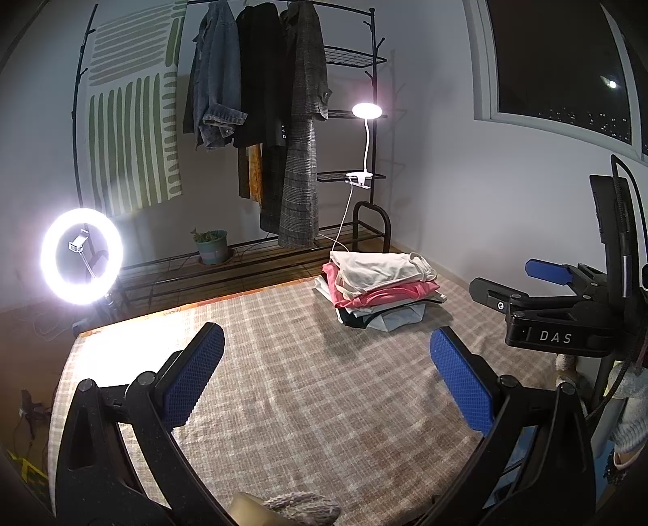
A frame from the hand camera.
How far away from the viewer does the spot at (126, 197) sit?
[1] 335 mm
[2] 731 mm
[2] 731 mm
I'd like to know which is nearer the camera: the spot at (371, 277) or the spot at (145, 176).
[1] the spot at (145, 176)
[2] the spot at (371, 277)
[2] the spot at (371, 277)
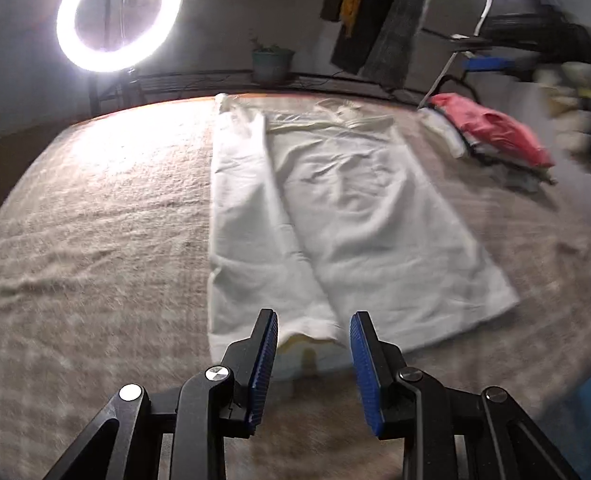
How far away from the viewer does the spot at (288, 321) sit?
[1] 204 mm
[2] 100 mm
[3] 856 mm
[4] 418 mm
[1] 204 mm
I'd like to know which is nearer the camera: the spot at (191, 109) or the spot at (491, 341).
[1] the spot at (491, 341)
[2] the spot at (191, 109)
[1] the spot at (491, 341)
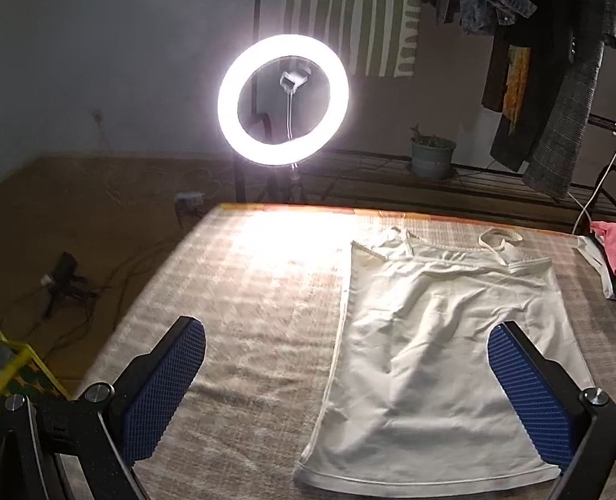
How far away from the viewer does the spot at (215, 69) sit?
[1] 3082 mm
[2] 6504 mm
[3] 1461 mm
[3] 1461 mm
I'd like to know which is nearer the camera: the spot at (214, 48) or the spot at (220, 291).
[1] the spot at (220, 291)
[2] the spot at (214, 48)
[1] the spot at (220, 291)
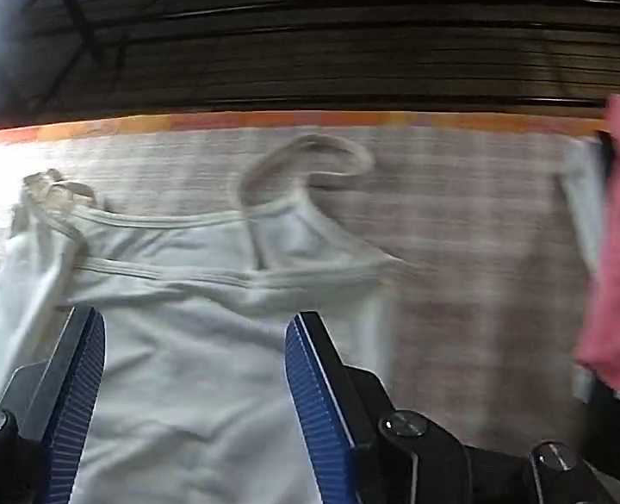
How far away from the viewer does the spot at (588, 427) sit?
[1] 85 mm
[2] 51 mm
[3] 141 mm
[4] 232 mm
[4] 232 mm
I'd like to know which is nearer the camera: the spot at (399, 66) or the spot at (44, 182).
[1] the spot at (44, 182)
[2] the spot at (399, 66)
[1] the spot at (44, 182)
